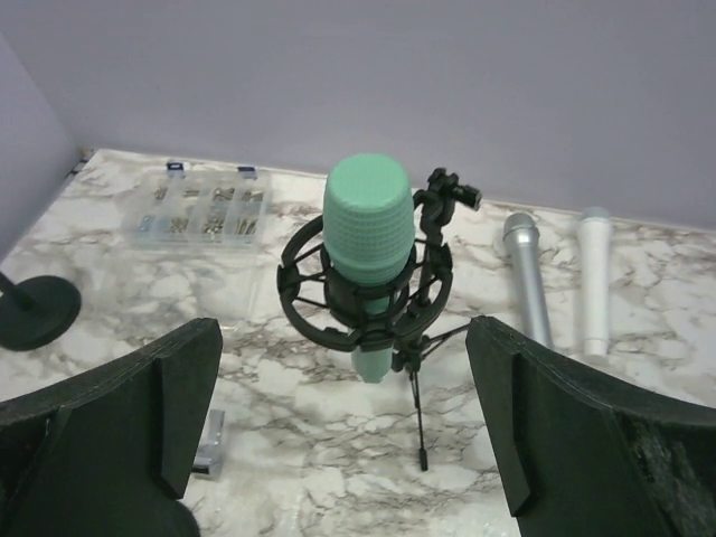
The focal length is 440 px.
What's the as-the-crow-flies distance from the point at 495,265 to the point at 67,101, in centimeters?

73.7

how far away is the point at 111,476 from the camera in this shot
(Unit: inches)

3.3

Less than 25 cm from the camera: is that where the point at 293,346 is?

Nope.

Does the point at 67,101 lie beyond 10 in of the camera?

Yep.

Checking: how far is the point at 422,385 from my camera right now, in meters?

0.520

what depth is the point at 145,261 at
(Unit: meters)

0.631

